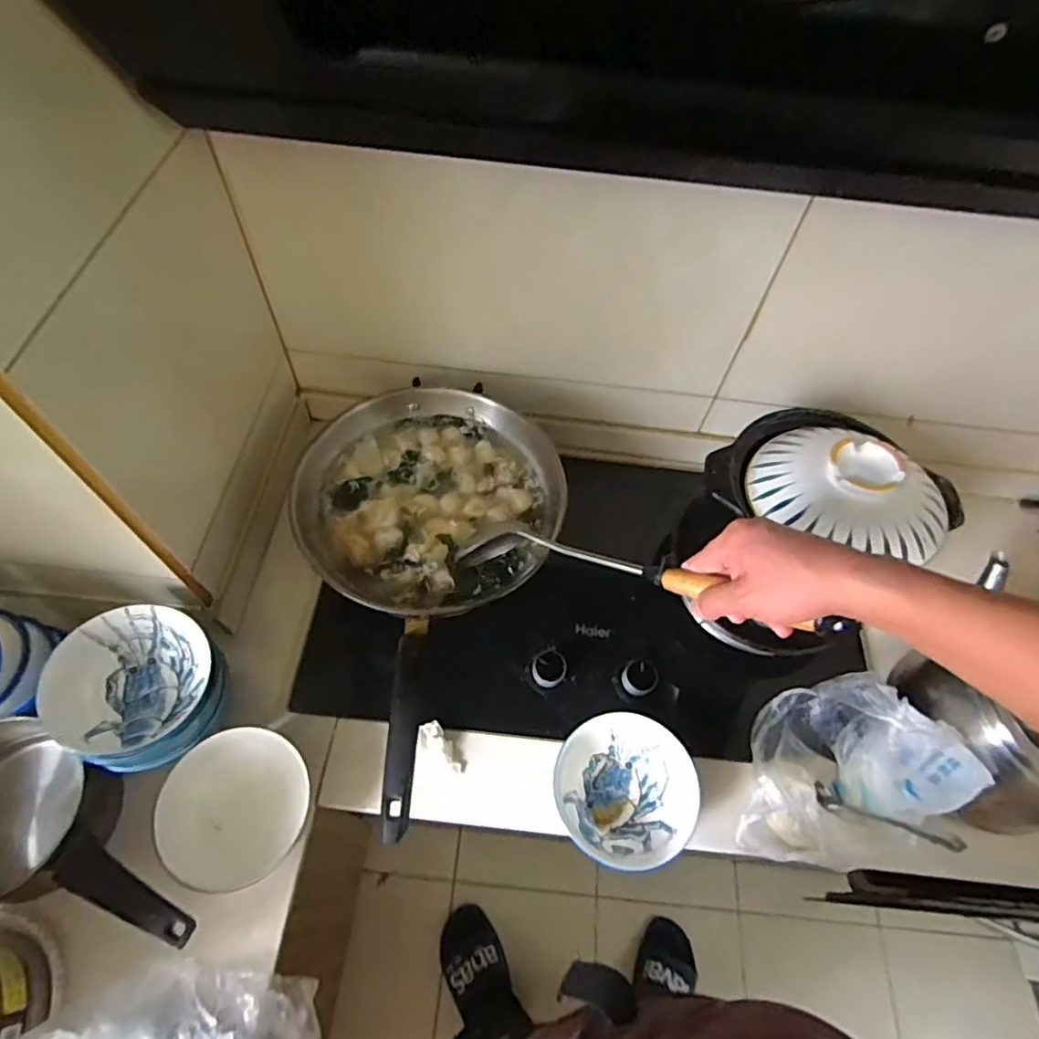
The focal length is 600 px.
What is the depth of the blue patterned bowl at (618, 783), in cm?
64.4
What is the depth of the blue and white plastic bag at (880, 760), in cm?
64.4
